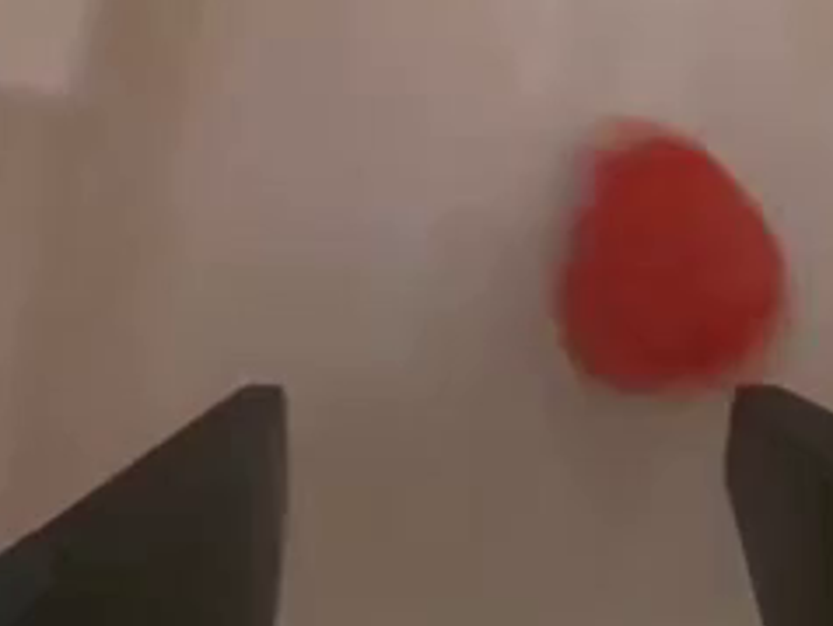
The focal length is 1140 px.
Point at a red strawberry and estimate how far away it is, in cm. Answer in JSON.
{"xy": [673, 278], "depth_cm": 11.4}
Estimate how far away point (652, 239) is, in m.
0.116
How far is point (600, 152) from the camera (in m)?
0.133
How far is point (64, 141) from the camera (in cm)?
14.2
